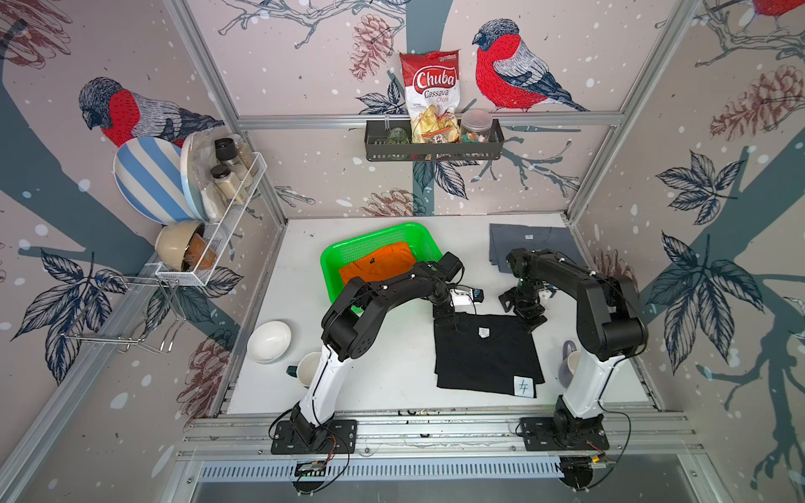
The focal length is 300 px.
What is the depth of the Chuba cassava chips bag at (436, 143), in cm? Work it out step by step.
Opposite edges: (411, 143), (460, 143)
Real span ≈ 14.6 cm
Span in pixels = 460 − 411 = 49 px
Depth = focal length × real span / span in pixels = 300 × 14.6 / 49 = 89.4 cm
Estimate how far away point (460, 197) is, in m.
1.239
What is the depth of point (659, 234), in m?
0.836
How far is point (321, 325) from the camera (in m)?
0.578
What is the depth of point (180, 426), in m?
0.747
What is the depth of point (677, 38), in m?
0.770
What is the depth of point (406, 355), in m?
0.879
